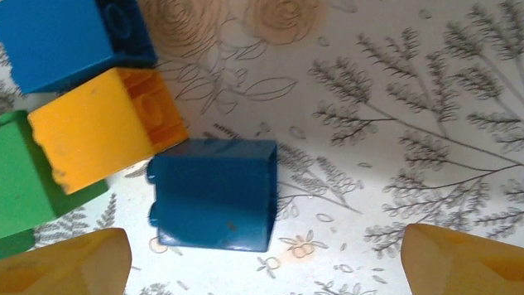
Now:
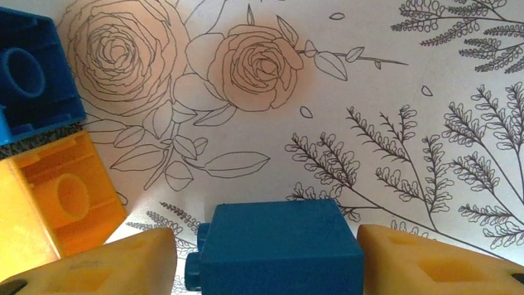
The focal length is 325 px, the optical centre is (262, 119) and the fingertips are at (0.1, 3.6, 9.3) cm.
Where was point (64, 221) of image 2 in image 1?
[148, 119]
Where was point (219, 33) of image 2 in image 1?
out of view
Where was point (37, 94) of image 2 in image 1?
[126, 36]
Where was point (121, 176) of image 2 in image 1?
[183, 105]
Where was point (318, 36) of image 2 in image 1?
out of view
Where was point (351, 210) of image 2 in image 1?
[369, 123]
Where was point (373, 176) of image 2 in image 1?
[385, 91]
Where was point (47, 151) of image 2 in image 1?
[135, 75]
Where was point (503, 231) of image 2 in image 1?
[513, 136]
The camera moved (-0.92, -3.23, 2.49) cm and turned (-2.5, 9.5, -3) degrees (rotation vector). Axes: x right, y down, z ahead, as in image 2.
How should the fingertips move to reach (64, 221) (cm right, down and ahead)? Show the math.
Same point in image 1: (148, 119)
Lens distortion: small
Corrected for the turn = (148, 119) rotated by (2.5, -9.5, 3) degrees = (83, 96)
Disparity in y = 96 - 221 = -125 px
Pixels from centre = 96 - 119 = -23 px
Depth = (focal length * move down - pixels from centre * move ahead) / disparity = (325 * (-3.23) - (-23) * 2.49) / (-125) = (-1049.75 - (-57.27)) / (-125) = -992.48 / (-125) = 7.9 cm
Right of the camera = (x - centre x) * depth / focal length = (64 - 262) * 7.9 / 325 = -4.8 cm
Down from the camera = (y - centre y) * depth / focal length = (221 - 119) * 7.9 / 325 = 2.5 cm
Offset = (right, down, depth) - fingertips = (-4.8, 2.5, 7.9) - (0.1, 3.6, 9.3) = (-4.9, -1.1, -1.4) cm
Would closing now pinch that exact spot? no
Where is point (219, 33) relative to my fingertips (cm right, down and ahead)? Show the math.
Same point in image 1: out of view, so can't triangulate
Estimated depth ~ 9.6 cm
Right of the camera = (x - centre x) * depth / focal length = (219 - 262) * 9.6 / 325 = -1.3 cm
Down from the camera = (y - centre y) * depth / focal length = (33 - 119) * 9.6 / 325 = -2.5 cm
Offset = (right, down, depth) - fingertips = (-1.3, -2.5, 9.6) - (0.1, 3.6, 9.3) = (-1.4, -6.1, 0.3) cm
Would closing now pinch that exact spot? no
